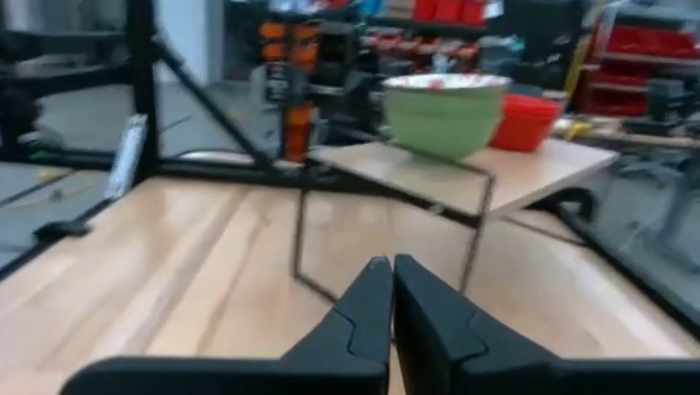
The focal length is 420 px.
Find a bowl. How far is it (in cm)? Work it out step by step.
Position in the image: (440, 105)
Opposite edges: (386, 114), (499, 117)
Size in pixels = √((499 − 386)² + (117 − 114)²) = 113 px
Actual size ≈ 10.7 cm
Distance from the camera = focal length × actual size ÷ size in pixels = 420 × 10.7 ÷ 113 = 39.8 cm
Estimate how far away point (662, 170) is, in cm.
405.6
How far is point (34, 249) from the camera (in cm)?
48.0
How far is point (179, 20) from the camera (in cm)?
472.9
